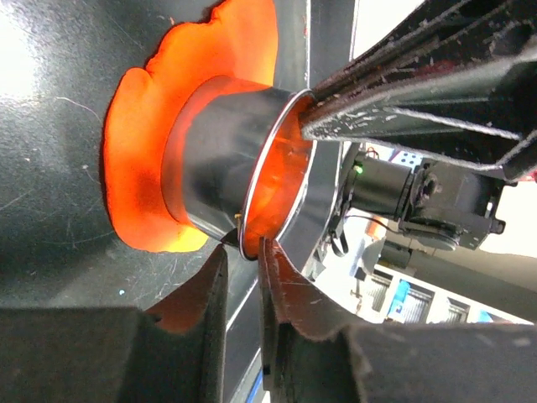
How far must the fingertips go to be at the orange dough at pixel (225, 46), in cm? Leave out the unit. 8.1
